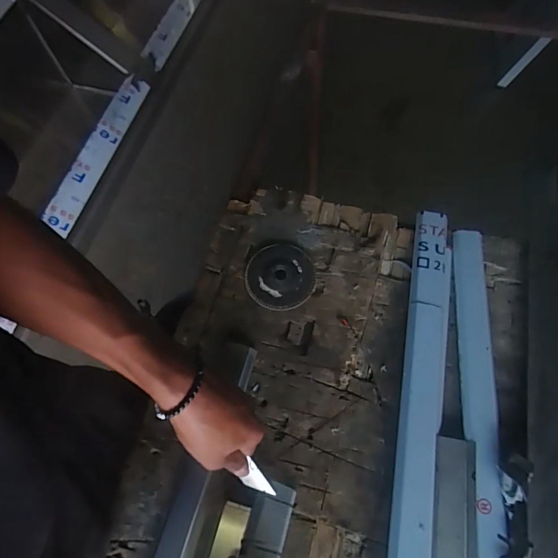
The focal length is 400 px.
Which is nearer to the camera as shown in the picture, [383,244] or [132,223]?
[383,244]

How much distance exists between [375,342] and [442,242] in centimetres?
16.6

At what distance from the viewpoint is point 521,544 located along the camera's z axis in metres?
0.398

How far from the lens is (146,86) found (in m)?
1.792

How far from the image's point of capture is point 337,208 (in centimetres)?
58.8

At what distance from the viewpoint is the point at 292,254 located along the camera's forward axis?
0.558m

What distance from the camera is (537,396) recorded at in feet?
1.533

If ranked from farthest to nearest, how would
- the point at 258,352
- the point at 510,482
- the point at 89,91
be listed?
the point at 89,91 > the point at 258,352 > the point at 510,482

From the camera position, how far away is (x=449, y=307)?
0.520 m

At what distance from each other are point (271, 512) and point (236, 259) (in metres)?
0.312

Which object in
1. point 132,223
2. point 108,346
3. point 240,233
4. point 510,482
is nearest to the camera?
point 108,346

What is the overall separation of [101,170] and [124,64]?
19.71 inches

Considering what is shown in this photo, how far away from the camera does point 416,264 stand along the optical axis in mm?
533

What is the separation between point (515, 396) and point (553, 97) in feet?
5.459

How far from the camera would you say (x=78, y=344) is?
32.7 cm

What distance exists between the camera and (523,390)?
0.476 meters

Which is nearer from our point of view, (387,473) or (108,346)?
(108,346)

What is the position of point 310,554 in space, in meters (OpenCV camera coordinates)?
(0.033, 0.286, 0.419)

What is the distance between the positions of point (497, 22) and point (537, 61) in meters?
1.045

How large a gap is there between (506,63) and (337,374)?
170.1 cm

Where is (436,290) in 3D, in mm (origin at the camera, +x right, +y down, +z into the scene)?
(199, 15, 511)

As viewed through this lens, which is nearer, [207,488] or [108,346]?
[108,346]

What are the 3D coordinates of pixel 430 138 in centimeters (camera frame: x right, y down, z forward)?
(73.3, -68.1, 195.3)
